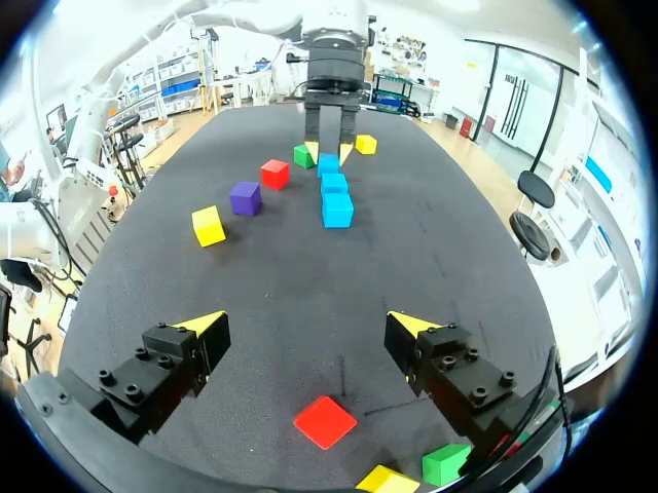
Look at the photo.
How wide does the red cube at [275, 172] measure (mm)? 40 mm
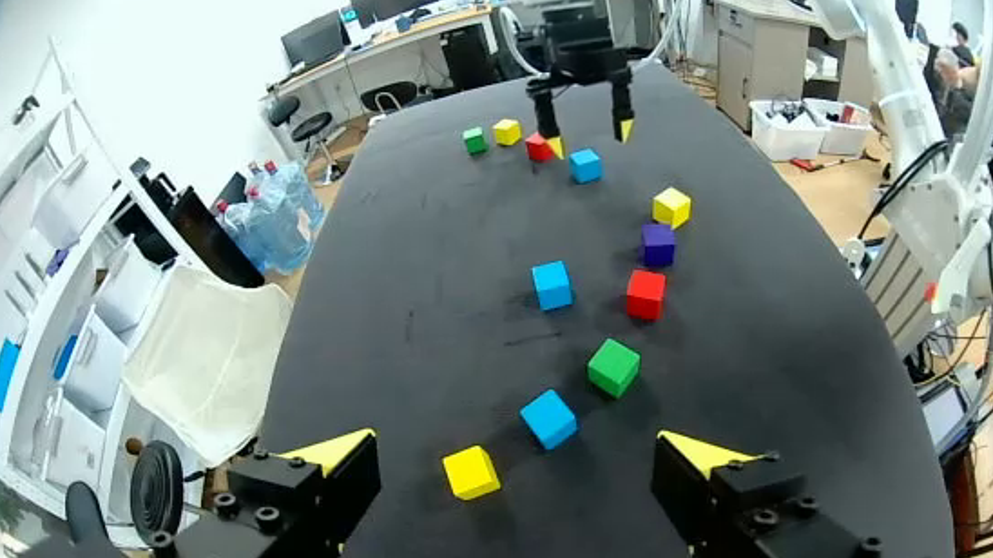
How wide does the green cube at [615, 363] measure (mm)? 35 mm
